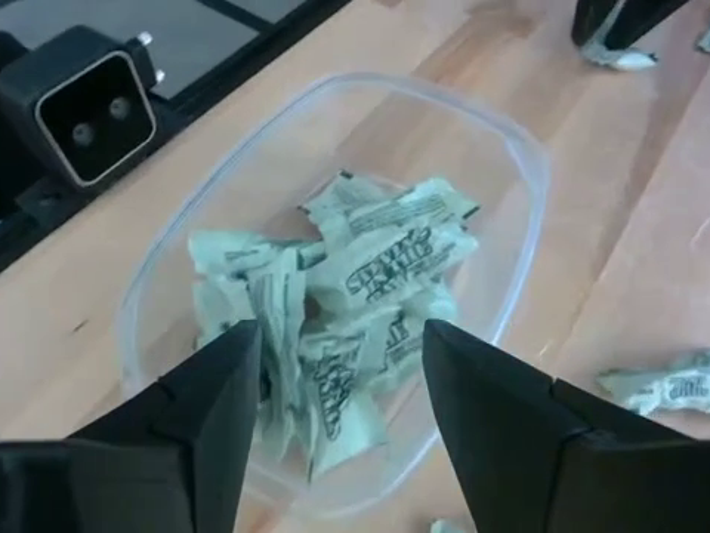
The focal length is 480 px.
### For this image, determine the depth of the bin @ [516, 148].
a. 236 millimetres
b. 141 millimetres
a. 236 millimetres

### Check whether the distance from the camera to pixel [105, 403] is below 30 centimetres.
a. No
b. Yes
b. Yes

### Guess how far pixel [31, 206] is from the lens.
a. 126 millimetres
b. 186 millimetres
b. 186 millimetres

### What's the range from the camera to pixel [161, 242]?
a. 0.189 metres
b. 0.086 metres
a. 0.189 metres

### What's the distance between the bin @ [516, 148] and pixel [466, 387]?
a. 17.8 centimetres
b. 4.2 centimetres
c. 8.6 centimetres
a. 17.8 centimetres

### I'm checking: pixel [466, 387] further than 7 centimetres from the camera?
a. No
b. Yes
b. Yes

